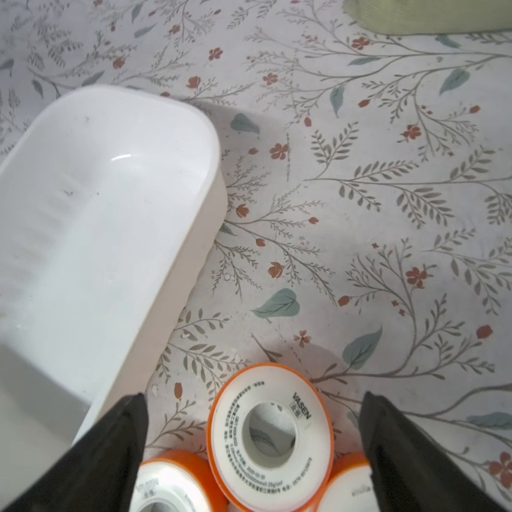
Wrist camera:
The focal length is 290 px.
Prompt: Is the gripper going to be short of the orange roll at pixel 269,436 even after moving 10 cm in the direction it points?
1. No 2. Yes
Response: 1

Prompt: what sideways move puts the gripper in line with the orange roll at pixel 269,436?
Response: Right: 1.0 cm.

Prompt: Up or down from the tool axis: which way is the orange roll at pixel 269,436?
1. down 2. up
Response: 1

